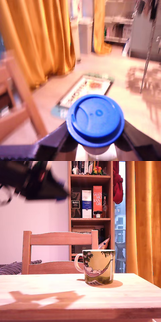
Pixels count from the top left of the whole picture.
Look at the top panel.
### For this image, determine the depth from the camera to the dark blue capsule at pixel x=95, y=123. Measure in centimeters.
Maybe 9.3 centimeters.

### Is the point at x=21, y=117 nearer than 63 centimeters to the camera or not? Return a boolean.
True

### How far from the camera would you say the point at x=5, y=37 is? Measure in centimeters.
Roughly 130.2 centimeters.

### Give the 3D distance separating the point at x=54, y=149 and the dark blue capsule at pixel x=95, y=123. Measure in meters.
It comes to 0.033 meters.

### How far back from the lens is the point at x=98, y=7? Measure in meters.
Close to 2.225 meters.

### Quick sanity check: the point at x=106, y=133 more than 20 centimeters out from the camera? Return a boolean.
False

